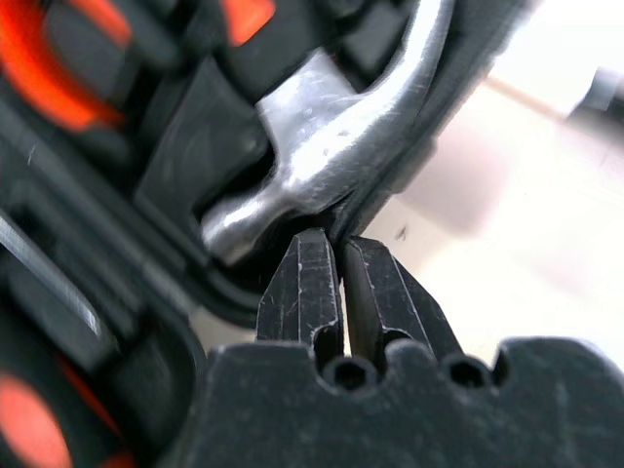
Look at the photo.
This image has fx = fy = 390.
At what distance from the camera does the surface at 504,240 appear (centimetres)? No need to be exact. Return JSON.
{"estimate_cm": 17}
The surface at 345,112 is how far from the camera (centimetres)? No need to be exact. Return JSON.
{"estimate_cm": 10}
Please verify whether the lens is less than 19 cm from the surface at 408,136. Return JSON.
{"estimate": true}
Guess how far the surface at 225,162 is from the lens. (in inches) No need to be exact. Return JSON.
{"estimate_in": 4}
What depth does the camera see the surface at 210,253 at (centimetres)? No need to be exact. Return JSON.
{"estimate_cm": 12}
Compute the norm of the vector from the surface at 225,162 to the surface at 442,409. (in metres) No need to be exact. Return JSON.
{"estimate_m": 0.09}
